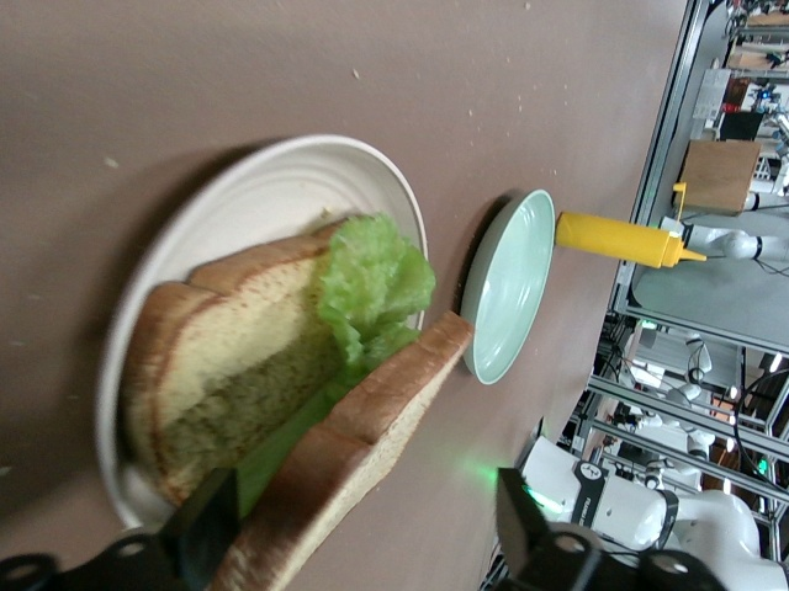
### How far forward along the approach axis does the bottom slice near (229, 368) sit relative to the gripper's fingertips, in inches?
Roughly 1.3 inches ahead of the tips.

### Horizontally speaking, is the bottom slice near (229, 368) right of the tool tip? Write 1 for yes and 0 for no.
0

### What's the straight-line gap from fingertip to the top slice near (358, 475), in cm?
It measures 0.6 centimeters.

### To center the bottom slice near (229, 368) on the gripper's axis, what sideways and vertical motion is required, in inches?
It's 2.3 inches to the left and 1.3 inches up.

